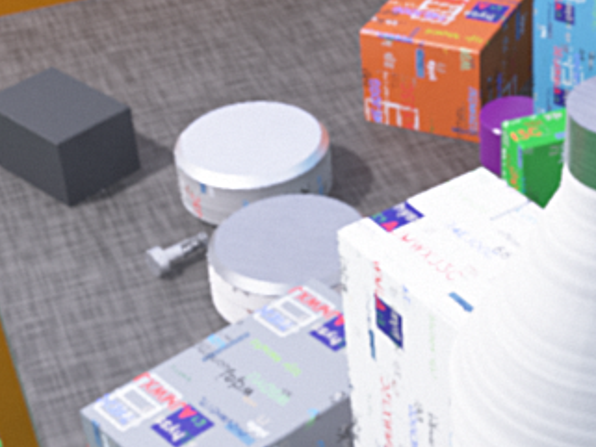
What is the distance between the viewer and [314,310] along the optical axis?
2.333ft

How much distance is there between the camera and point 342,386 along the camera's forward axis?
26.30 inches

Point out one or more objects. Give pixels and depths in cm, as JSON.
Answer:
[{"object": "box", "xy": [62, 136], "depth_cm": 89.4}, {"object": "can", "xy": [251, 158], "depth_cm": 87.6}]

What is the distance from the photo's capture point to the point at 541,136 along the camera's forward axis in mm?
788

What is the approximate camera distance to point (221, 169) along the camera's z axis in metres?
0.869

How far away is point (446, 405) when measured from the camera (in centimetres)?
51.6

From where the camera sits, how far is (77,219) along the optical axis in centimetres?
90.3
